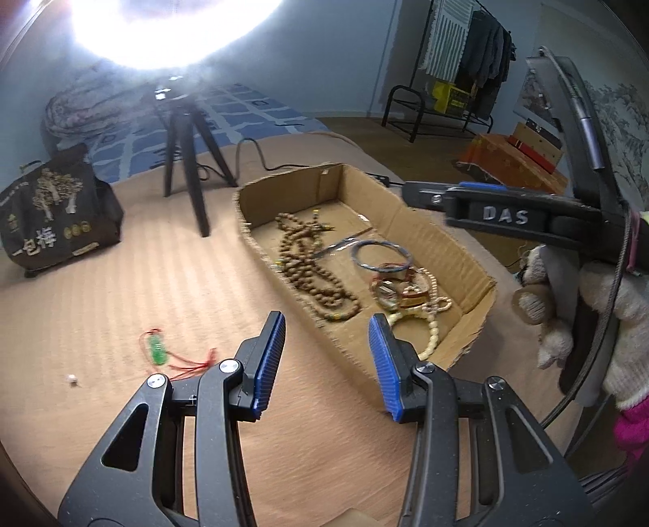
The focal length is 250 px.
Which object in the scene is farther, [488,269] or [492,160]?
[492,160]

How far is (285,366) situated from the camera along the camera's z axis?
0.653 ft

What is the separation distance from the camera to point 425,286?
0.27m

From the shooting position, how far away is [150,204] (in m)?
0.32

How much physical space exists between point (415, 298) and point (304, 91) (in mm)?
1758

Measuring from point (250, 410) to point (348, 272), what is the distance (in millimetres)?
219

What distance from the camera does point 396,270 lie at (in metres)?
0.26

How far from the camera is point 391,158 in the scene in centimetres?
132.4

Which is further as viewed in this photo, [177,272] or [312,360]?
[177,272]

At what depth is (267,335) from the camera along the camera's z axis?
0.10 m

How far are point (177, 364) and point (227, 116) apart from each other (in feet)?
2.44

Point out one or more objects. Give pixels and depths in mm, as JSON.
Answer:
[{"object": "tan cover", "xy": [122, 284], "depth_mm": 219}, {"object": "cardboard box", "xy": [463, 251], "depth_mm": 243}]

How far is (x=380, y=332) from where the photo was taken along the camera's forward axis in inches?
4.05

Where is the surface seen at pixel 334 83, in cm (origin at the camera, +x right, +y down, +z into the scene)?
(6.5, -128.0, 153.4)

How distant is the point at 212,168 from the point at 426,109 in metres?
1.83

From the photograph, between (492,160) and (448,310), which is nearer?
(448,310)

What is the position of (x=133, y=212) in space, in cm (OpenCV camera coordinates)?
(-29.9, -6.8, 30.1)

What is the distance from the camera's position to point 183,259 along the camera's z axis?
26.0cm
